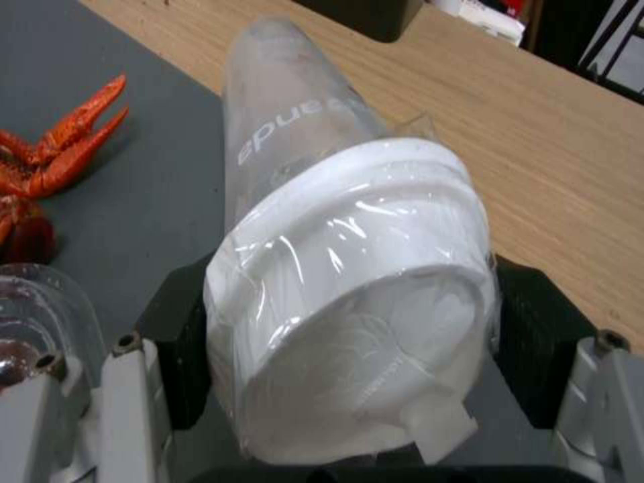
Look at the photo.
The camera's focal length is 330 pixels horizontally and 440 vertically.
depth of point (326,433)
approx. 10.1 cm

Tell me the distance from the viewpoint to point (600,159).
approx. 24.8 cm

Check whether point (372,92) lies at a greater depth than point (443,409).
yes

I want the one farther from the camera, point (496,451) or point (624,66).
point (624,66)

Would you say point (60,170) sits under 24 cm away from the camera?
yes

